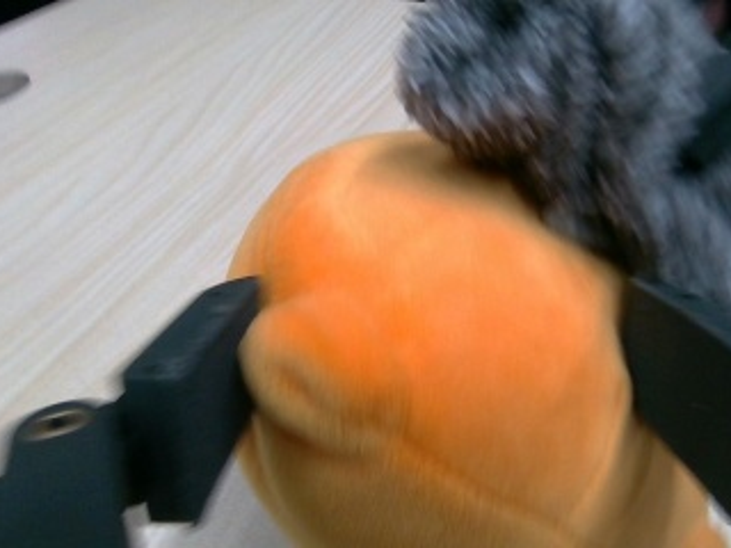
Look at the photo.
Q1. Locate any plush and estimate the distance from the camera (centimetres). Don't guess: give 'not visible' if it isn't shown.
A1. <428, 343>, 8 centimetres

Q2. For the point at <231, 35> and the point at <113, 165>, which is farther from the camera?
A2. the point at <231, 35>

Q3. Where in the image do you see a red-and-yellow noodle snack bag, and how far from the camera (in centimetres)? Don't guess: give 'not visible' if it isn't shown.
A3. not visible

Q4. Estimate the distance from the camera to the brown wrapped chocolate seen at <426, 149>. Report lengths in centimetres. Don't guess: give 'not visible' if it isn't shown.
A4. not visible

